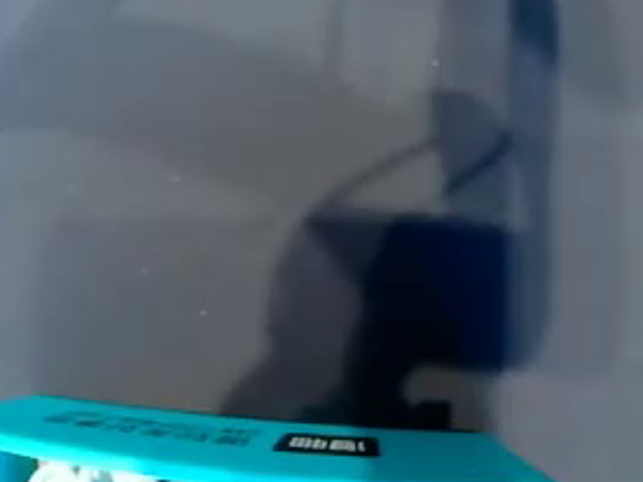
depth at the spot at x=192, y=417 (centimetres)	32.2
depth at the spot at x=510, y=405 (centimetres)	31.8
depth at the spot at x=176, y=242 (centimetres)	36.6
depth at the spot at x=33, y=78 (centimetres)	42.2
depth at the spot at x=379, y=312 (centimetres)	34.1
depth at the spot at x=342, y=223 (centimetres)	35.7
